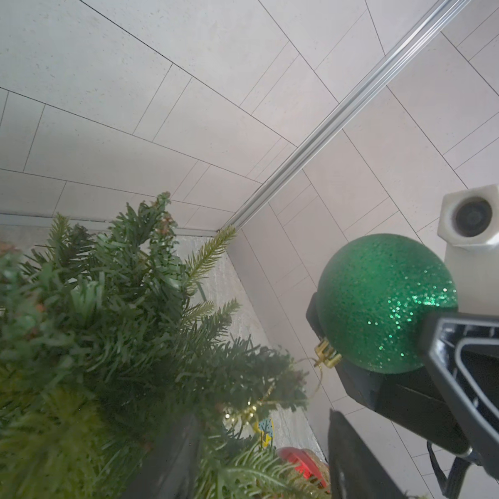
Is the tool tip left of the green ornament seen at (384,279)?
Yes.
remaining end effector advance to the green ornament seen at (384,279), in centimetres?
2.9
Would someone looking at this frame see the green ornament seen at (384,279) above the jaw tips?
Yes.
